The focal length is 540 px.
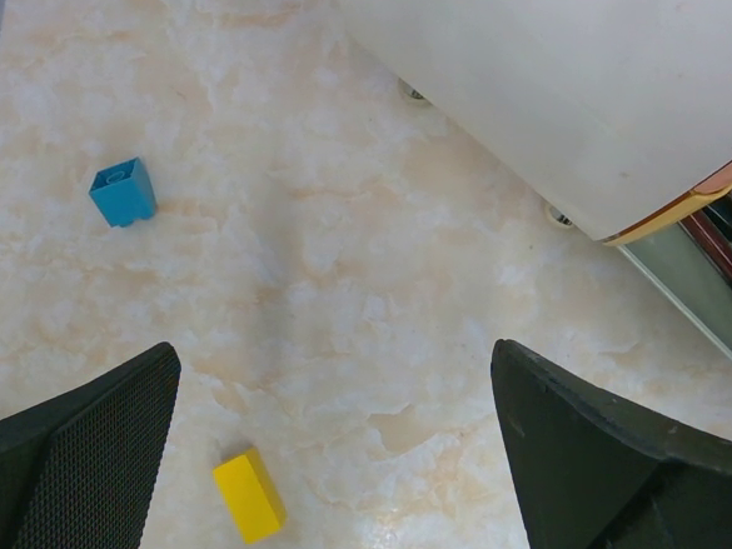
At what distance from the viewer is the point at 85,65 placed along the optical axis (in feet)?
1.264

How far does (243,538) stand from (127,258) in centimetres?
20.0

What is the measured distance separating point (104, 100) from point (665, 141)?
361 mm

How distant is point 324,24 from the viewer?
1.250ft

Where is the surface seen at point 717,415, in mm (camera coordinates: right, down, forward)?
(214, 87, 340)

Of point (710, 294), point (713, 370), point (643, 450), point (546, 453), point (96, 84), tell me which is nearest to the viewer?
point (643, 450)

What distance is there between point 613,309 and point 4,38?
47.5 centimetres

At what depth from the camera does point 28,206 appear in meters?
0.374

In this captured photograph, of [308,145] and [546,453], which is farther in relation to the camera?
[308,145]

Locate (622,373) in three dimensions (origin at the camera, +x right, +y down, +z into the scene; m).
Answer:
(0.159, 0.062, 0.345)

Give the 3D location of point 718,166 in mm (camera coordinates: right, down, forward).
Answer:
(106, -32, 168)

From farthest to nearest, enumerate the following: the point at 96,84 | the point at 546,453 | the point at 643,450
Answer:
the point at 96,84, the point at 546,453, the point at 643,450

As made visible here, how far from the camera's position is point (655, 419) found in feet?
0.305

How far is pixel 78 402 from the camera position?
95mm

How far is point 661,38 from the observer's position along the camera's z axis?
0.507 feet

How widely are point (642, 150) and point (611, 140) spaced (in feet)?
0.035

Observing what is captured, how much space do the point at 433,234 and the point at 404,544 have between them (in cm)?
19.8

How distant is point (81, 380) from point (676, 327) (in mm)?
391

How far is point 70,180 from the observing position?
375 mm

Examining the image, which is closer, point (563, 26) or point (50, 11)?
point (563, 26)

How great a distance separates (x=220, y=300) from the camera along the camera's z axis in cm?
36.1

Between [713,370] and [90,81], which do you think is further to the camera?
[90,81]

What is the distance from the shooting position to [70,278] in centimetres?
36.7
